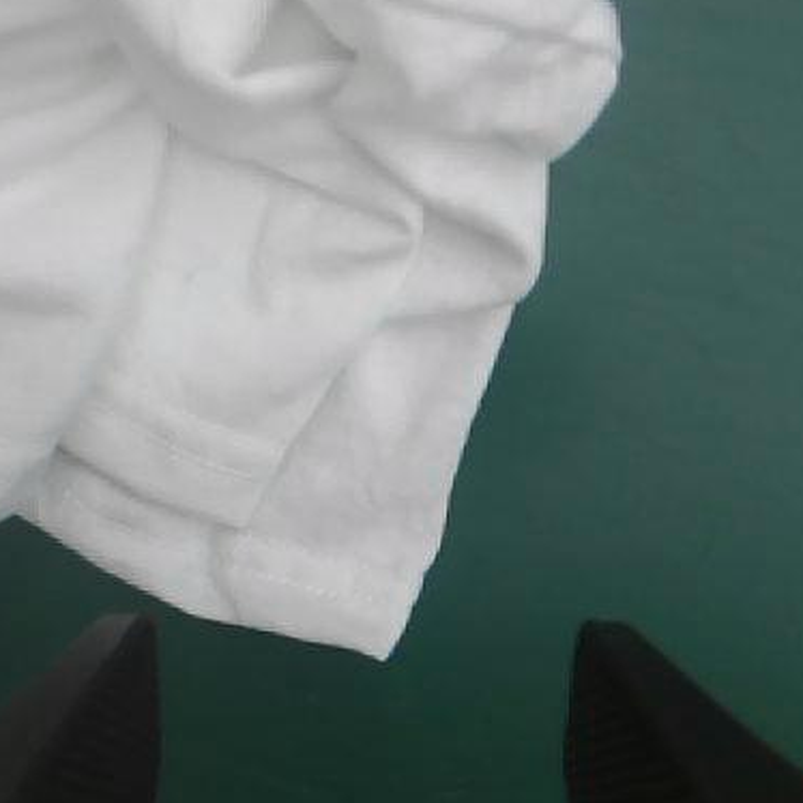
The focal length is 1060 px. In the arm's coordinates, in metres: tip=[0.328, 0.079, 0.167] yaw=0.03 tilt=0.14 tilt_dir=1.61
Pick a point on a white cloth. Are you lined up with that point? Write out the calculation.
White cloth: at (136, 250)
Going straight down, the gripper lands at: (359, 485)
Error right in the image ≈ -0.043 m
Error up in the image ≈ 0.044 m
Image right, in the arm's axes = (cos(yaw), sin(yaw)) = (cos(0.03), sin(0.03)) = (1.000, 0.030)
Image up, in the arm's axes = (-sin(yaw), cos(yaw)) = (-0.030, 1.000)
Move = error right · image right + error up · image up = -0.043 · (1.000, 0.030) + 0.044 · (-0.030, 1.000) = (-0.044, 0.043) m
Goal = tip + move = (0.328, 0.079) + (-0.044, 0.043) = (0.284, 0.122) m
Length of the move = √((-0.044)² + 0.043²) = 0.062 m
Lined up (within 0.02 m)? 0.062 ≥ 0.02, so no
